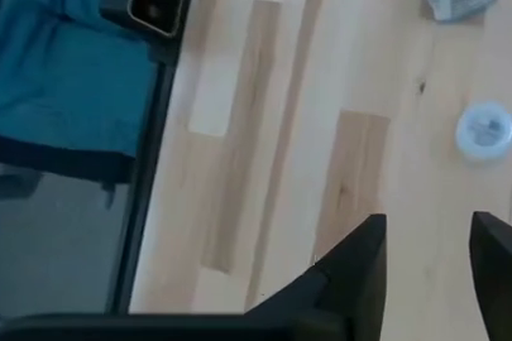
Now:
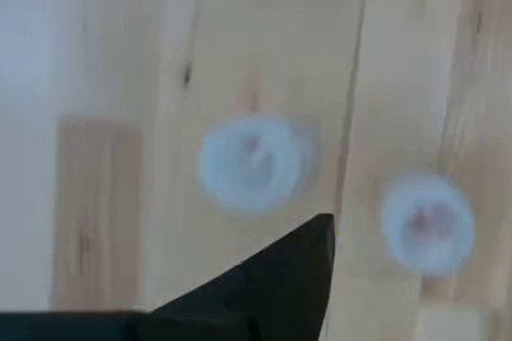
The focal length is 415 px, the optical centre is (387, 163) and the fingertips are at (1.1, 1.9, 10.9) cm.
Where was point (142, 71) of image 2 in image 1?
[394, 84]
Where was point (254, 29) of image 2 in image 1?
[468, 60]
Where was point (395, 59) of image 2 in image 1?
out of view
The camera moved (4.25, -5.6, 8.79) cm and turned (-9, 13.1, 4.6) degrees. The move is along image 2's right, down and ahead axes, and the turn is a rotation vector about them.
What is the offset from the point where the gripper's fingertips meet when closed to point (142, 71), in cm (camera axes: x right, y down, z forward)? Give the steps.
In image 1: (394, 84)
Lens distortion: small
Corrected for the turn = (394, 84) rotated by (9, -13.1, -4.6) degrees = (286, 14)
Shift in x = 286 − 142 = 144 px
Pixels from centre = 286 − 387 = -101 px
Depth = (focal length × move right − pixels from centre × move ahead) / shift = (415 × 4.25 − (-101) × 8.79) / 144 = (1763.75 − (-887.79)) / 144 = 2651.54 / 144 = 18.4 cm
Right of the camera ≈ -11.0 cm
Down from the camera ≈ -4.2 cm
From the fingertips = (right, down, depth) − fingertips = (-11.0, -4.2, 18.4) − (1.1, 1.9, 10.9) = (-12.1, -6.1, 7.5) cm
If I closed now, would that point be between the fingertips? no
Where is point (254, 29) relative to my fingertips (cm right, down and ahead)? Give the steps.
In image 1: (468, 60)
Lens distortion: small
Corrected for the turn = (468, 60) rotated by (9, -13.1, -4.6) degrees = (362, -13)
Shift in x = 362 − 254 = 108 px
Pixels from centre = 362 − 387 = -25 px
Depth = (focal length × move right − pixels from centre × move ahead) / shift = (415 × 4.25 − (-25) × 8.79) / 108 = (1763.75 − (-219.75)) / 108 = 1983.5 / 108 = 18.4 cm
Right of the camera = (x − centre x) × depth / focal length = (254 − 387) × 18.4 / 415 = -5.9 cm
Down from the camera = (y − centre y) × depth / focal length = (29 − 163) × 18.4 / 415 = -5.9 cm
From the fingertips = (right, down, depth) − fingertips = (-5.9, -5.9, 18.4) − (1.1, 1.9, 10.9) = (-7.0, -7.8, 7.5) cm
If I closed now, would that point be between the fingertips? no
